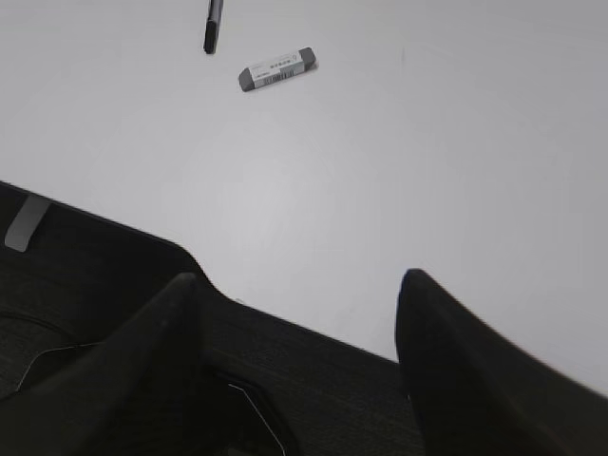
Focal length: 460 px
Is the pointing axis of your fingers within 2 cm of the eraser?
no
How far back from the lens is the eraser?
37.4 cm
